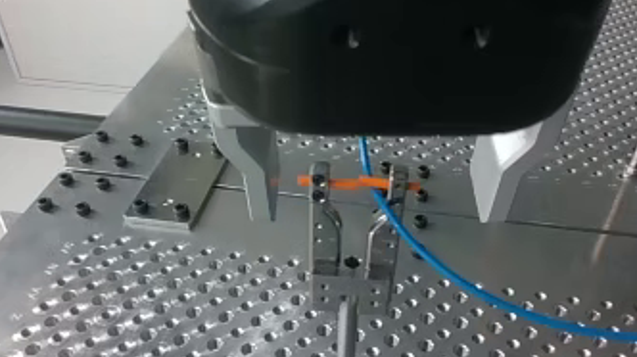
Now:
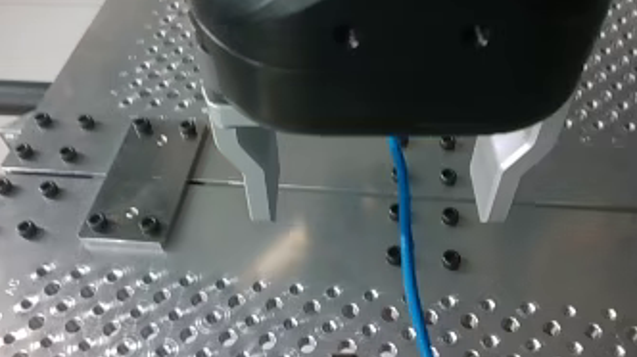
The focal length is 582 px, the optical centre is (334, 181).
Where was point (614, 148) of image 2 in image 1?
[558, 185]
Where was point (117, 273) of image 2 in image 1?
[152, 243]
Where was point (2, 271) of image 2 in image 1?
[60, 236]
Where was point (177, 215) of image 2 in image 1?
[203, 208]
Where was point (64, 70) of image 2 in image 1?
[118, 106]
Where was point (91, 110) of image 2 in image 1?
[140, 132]
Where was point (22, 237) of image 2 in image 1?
[78, 214]
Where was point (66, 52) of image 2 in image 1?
hidden
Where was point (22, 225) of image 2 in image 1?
[79, 205]
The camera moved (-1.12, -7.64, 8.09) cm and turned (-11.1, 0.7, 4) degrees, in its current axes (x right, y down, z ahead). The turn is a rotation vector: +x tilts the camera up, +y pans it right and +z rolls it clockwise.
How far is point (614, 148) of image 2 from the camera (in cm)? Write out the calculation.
Same point in image 1: (558, 185)
Lens distortion: small
With the camera's turn undone = (558, 185) rotated by (11.1, -0.7, -4) degrees = (550, 55)
Shift in y = 55 - 148 = -93 px
Pixels from centre = 55 - 181 = -126 px
Depth = (focal length · move down - pixels from centre · move ahead) / shift = (582 · (-7.64) - (-126) · 8.09) / (-93) = (-4446.48 - (-1019.34)) / (-93) = -3427.14 / (-93) = 36.9 cm
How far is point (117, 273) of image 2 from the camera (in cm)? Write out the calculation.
Same point in image 1: (152, 243)
Lens distortion: small
With the camera's turn undone = (152, 243) rotated by (11.1, -0.7, -4) degrees = (146, 143)
Shift in y = 143 - 273 = -130 px
Pixels from centre = 143 - 181 = -38 px
Depth = (focal length · move down - pixels from centre · move ahead) / shift = (582 · (-7.64) - (-38) · 8.09) / (-130) = (-4446.48 - (-307.42)) / (-130) = -4139.06 / (-130) = 31.8 cm
